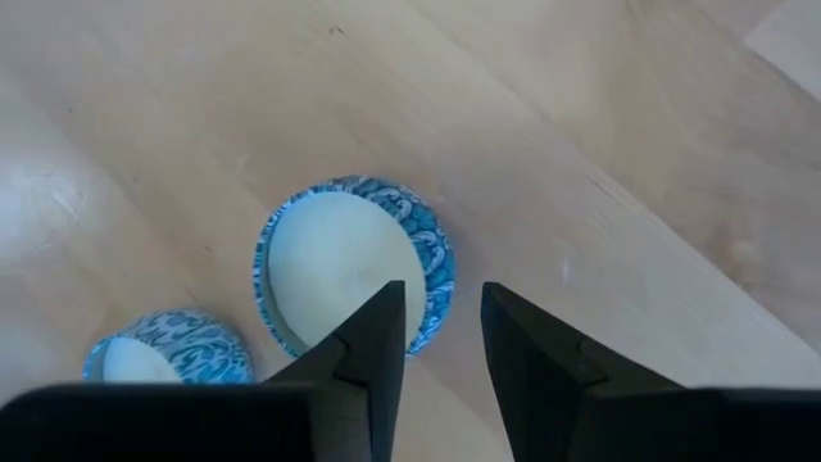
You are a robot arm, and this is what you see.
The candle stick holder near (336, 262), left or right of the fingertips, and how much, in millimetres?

left: 33 mm

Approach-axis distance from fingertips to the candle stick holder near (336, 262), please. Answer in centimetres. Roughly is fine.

2 cm

